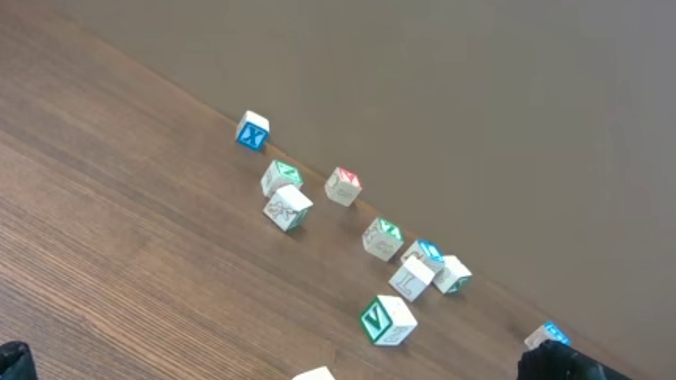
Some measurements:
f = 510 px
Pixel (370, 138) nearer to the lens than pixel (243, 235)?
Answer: No
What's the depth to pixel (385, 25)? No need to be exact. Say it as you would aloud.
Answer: Fifty-six centimetres
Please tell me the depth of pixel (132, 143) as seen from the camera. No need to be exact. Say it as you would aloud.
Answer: Forty-four centimetres
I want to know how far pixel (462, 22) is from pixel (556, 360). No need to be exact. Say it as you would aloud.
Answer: Fifty-one centimetres
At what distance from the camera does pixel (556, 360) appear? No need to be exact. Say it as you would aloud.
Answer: Nine centimetres
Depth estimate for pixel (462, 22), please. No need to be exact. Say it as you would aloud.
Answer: Fifty-five centimetres
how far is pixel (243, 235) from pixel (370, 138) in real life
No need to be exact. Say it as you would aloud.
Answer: Twenty-four centimetres
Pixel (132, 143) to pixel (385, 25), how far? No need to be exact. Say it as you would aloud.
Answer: Twenty-nine centimetres
